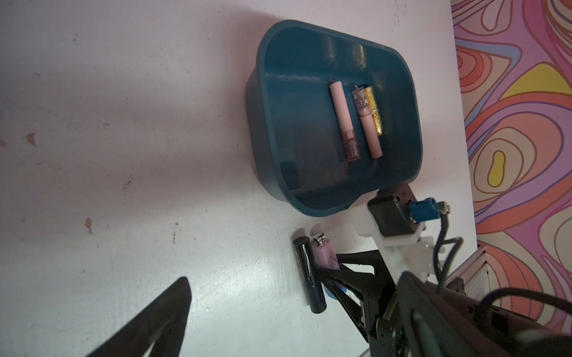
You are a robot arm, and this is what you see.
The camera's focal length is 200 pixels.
Q: How far across, left or right, is the black lipstick tube at 309,278 from the jaws?
A: Right: 1.0 inches.
Q: Sideways distance, fingertips to the pink-to-blue lipstick at 325,256?
A: Right: 1.8 inches.
Q: how far ahead along the gripper direction is the pink-to-blue lipstick at 325,256
A: 4.3 inches.
